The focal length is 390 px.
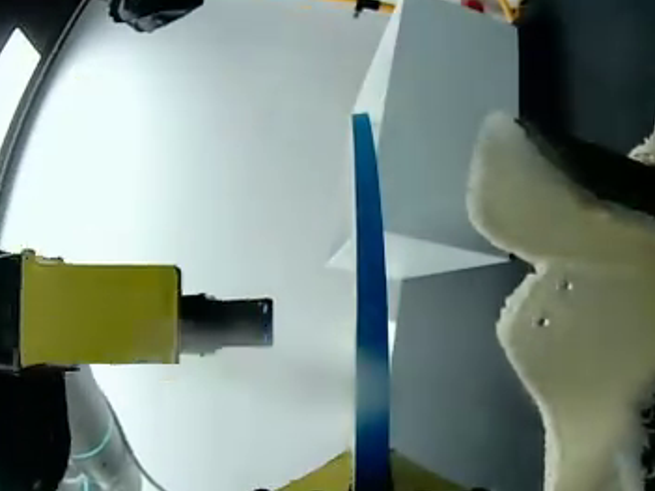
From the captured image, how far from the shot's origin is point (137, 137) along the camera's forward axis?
5.178ft

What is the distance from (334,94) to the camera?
66.88 inches

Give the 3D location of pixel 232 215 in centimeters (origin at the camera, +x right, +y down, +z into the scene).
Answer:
(-38.3, -12.7, 156.2)

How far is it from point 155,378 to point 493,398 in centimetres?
144.7

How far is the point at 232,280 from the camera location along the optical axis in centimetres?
152.0

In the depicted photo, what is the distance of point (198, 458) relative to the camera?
137.3cm

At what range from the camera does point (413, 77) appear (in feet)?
1.17

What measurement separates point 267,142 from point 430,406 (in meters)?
1.39

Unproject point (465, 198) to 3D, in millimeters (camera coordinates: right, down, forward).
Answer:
(124, -46, 345)

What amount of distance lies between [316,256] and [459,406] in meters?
1.22

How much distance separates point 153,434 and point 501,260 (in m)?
1.54

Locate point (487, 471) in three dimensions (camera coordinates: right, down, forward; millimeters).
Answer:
(140, 196, 285)

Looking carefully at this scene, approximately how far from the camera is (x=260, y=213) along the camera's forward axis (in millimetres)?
1575

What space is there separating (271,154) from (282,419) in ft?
3.53

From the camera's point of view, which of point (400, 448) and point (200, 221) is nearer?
point (400, 448)

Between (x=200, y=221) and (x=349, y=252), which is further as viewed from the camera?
(x=200, y=221)

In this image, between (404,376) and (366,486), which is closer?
(366,486)

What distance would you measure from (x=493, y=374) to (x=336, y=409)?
1266mm

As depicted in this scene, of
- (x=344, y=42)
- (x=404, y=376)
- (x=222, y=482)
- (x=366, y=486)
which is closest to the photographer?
(x=366, y=486)

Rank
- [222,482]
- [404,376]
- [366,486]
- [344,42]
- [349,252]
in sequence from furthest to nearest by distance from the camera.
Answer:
1. [344,42]
2. [222,482]
3. [404,376]
4. [349,252]
5. [366,486]

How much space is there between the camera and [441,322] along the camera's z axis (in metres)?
0.47

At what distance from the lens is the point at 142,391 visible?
1.40 m

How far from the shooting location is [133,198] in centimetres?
153.1
